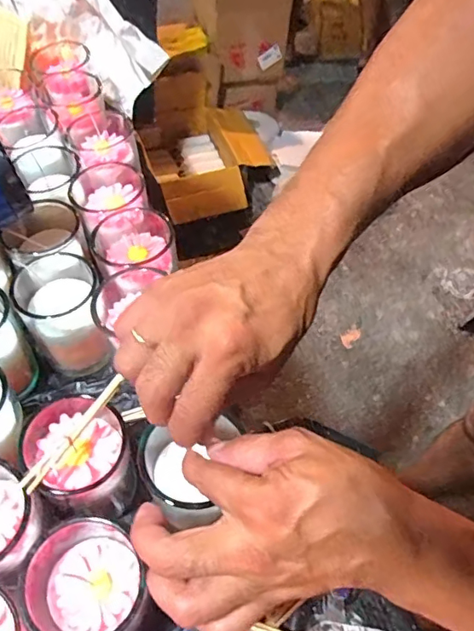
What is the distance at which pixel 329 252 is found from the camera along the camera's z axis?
306 mm

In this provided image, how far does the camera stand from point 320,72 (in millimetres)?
2267

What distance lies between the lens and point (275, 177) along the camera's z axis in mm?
1715

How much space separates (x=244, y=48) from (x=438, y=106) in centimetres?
153.9

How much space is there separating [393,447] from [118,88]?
3.117 feet

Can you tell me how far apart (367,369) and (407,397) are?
121 mm

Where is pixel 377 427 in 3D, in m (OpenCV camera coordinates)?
(0.342, 0.279, 1.223)

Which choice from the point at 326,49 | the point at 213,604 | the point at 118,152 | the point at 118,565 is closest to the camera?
the point at 213,604

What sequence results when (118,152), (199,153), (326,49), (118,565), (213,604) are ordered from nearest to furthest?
(213,604) < (118,565) < (118,152) < (199,153) < (326,49)

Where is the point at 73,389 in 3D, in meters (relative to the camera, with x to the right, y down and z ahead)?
(-0.150, 0.069, 0.444)

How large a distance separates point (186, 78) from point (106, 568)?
1.583 metres

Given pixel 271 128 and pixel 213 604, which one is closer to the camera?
pixel 213 604

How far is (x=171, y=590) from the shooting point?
0.233 m

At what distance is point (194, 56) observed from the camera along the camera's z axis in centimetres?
159.8

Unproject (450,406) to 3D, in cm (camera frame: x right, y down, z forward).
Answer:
(52.8, 23.3, 125.8)

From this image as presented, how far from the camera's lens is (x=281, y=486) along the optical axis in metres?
0.238

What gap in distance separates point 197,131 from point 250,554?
1.709 m

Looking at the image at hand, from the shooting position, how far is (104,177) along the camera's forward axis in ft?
1.722

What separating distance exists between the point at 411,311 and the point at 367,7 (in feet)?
4.088

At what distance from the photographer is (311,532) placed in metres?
0.234

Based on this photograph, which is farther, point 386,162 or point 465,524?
point 386,162

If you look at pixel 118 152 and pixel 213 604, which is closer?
pixel 213 604

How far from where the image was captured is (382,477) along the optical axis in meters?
0.261
